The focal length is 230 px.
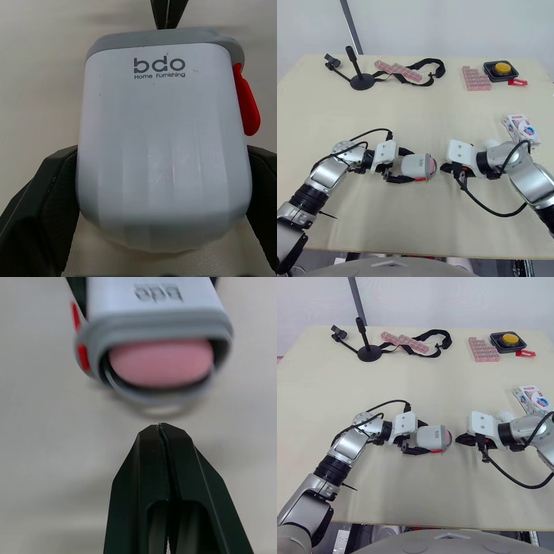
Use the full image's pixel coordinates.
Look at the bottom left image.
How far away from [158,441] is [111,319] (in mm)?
50

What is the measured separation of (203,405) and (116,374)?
0.051m

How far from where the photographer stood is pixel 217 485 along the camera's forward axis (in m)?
0.062

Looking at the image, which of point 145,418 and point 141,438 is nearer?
point 141,438

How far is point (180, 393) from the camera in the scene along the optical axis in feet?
0.347

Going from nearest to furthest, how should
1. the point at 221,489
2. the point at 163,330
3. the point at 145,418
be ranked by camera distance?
the point at 221,489
the point at 163,330
the point at 145,418

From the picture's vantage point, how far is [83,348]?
10.2 centimetres

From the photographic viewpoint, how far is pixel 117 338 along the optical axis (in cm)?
8.6

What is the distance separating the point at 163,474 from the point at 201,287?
83 mm

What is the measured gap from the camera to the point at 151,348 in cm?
8.8

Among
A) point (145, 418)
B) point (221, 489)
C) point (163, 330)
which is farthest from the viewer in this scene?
point (145, 418)

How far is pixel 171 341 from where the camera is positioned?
8.9cm

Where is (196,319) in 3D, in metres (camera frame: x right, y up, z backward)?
(0.023, 0.038, -0.089)

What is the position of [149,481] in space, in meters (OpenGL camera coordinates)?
(0.003, -0.018, -0.061)

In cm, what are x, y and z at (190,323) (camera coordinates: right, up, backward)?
(2.1, 3.6, -8.9)

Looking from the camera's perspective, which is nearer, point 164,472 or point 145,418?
point 164,472

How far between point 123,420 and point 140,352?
0.042m

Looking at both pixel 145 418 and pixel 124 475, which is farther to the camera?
pixel 145 418

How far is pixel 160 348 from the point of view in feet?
0.290

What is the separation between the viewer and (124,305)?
89 millimetres

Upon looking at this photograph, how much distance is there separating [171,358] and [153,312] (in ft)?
0.061

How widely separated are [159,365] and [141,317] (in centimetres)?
2.0

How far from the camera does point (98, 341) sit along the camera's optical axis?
0.089 m
